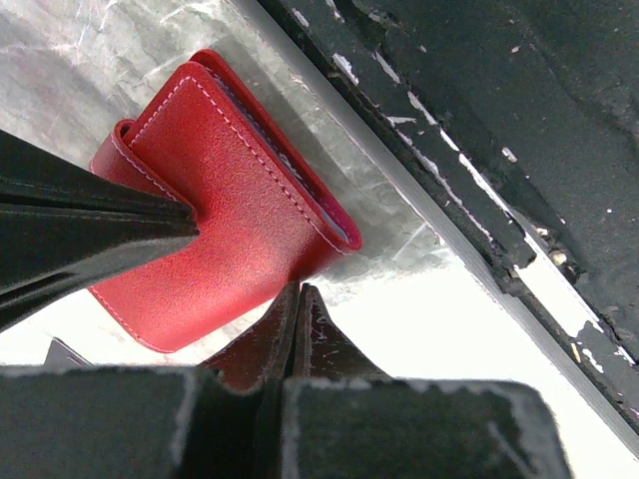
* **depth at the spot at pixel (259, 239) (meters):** 0.140
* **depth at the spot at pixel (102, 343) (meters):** 0.229
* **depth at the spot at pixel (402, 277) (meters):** 0.148
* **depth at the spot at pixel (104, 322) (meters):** 0.219
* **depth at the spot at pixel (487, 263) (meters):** 0.136
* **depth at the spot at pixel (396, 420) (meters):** 0.031
